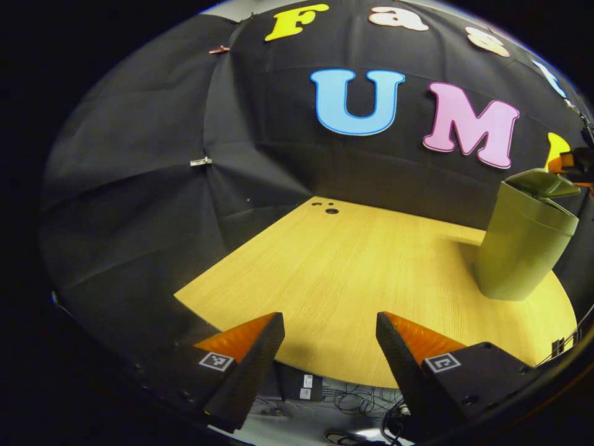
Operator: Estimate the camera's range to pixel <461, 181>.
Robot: Looks like 522 mm.
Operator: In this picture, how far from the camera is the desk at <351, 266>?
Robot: Around 469 mm.
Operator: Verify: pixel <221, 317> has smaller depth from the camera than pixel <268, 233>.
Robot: yes
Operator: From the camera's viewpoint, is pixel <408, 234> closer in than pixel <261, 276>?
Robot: no
